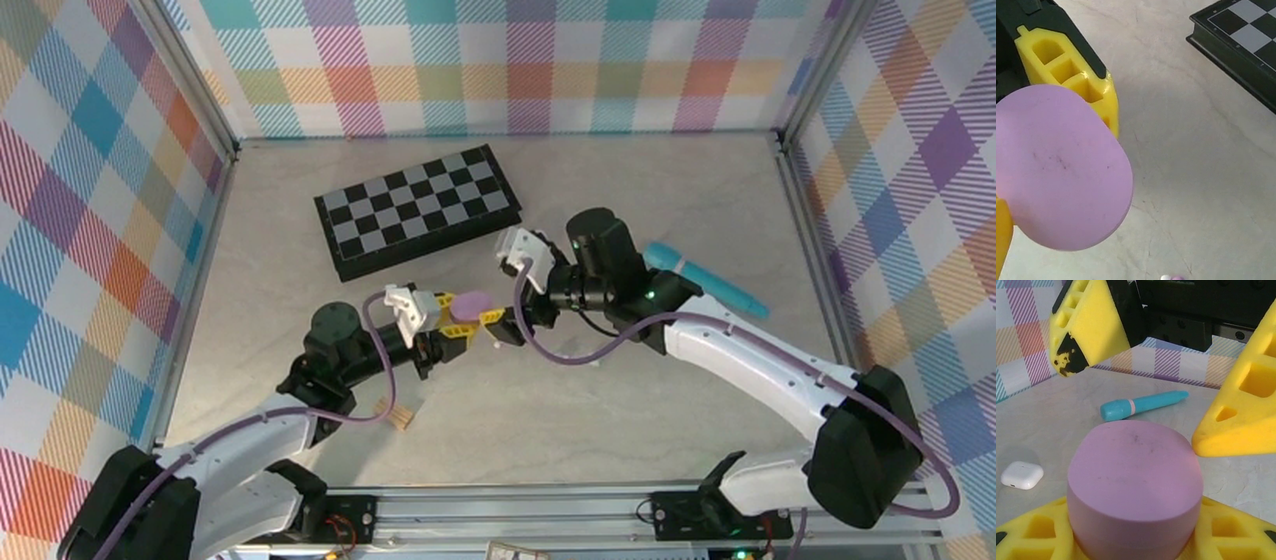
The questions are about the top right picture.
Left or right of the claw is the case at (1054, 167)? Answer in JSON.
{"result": "left"}
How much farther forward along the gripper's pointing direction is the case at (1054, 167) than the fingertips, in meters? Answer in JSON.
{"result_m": 0.009}
